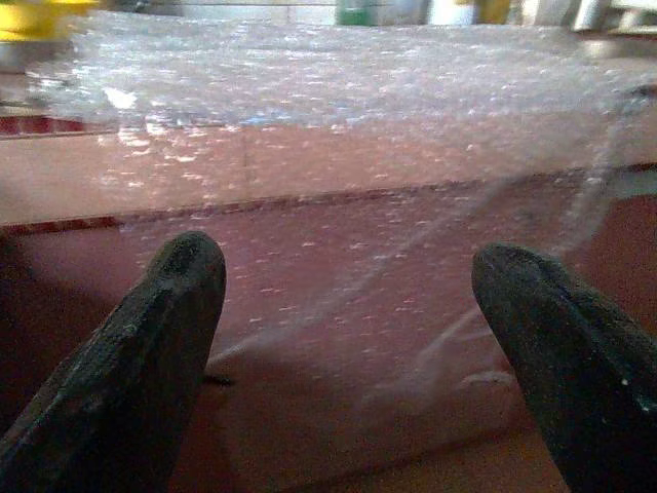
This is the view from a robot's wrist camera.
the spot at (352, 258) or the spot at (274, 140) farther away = the spot at (352, 258)
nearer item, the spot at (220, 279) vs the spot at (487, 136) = the spot at (220, 279)
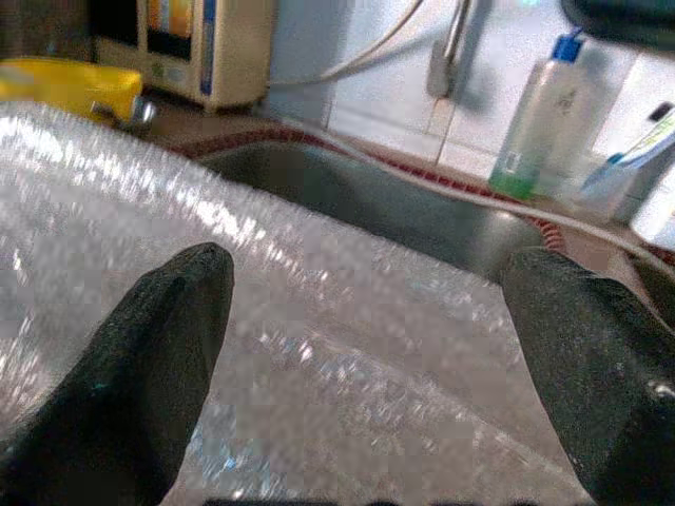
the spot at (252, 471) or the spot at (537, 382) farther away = the spot at (252, 471)
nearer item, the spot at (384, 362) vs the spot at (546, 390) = the spot at (546, 390)
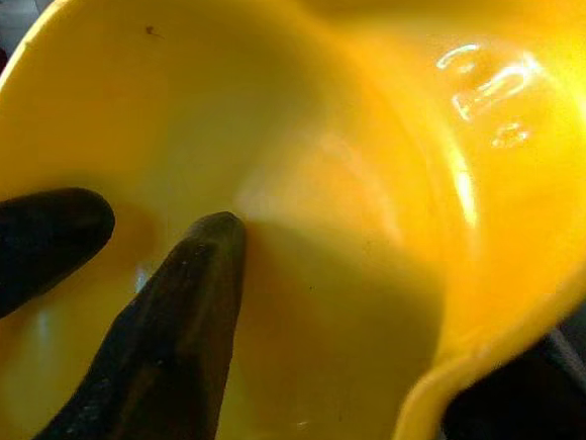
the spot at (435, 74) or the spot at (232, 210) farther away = the spot at (232, 210)
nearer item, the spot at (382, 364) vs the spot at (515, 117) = the spot at (515, 117)
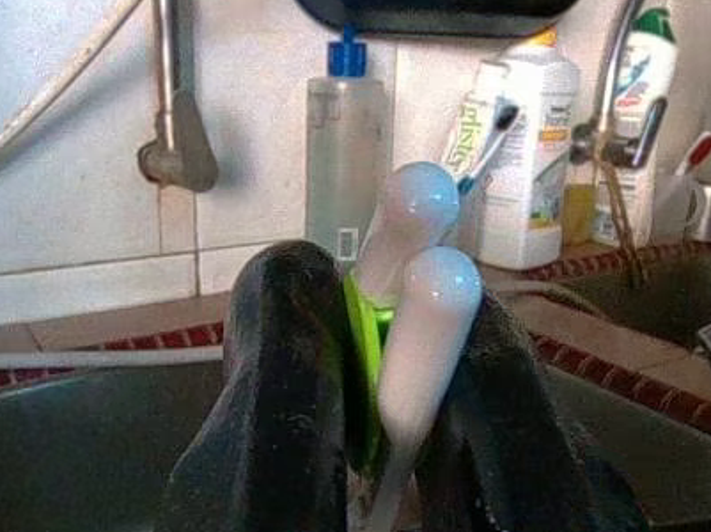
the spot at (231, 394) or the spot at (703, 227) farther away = the spot at (703, 227)
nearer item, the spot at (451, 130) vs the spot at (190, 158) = the spot at (190, 158)
